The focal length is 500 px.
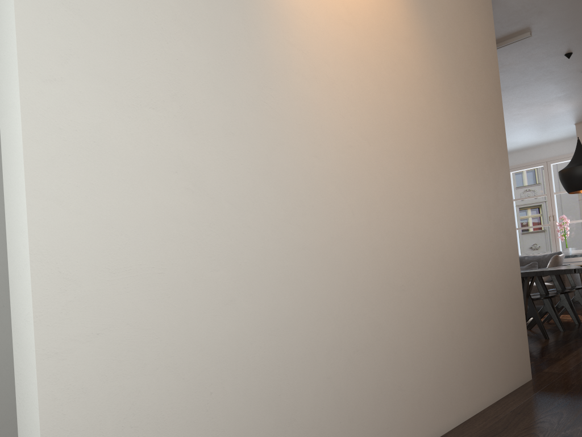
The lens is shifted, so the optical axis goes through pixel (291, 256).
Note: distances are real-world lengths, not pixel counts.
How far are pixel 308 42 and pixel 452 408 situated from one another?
1.82 metres

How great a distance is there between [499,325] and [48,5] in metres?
2.78

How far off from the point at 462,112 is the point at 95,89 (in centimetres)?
227

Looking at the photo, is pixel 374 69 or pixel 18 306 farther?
pixel 374 69

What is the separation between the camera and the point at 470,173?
2918mm

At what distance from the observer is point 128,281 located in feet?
4.16

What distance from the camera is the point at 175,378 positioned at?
1.34 m

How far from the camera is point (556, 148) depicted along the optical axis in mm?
8699

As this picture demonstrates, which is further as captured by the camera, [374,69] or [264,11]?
[374,69]

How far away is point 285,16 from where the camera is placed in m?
1.82

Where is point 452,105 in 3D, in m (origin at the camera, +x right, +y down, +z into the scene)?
(0.90, -0.84, 2.82)

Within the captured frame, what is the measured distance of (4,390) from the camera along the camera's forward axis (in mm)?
1941

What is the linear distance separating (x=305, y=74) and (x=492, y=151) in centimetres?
181

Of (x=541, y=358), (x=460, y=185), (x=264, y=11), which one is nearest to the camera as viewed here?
(x=264, y=11)

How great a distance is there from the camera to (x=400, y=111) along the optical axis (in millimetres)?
2380

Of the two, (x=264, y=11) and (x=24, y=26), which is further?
(x=264, y=11)

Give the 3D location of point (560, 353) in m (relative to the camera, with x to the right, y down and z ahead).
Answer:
(2.22, 0.80, 4.14)

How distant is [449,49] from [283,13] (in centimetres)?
144

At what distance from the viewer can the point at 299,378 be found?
1695 millimetres

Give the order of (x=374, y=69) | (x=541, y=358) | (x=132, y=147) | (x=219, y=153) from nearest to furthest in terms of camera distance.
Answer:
(x=132, y=147), (x=219, y=153), (x=374, y=69), (x=541, y=358)

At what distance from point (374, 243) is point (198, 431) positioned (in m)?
1.09

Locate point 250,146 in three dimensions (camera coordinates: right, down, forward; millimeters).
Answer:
(-130, -356, 1630)

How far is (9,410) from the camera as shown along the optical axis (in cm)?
195
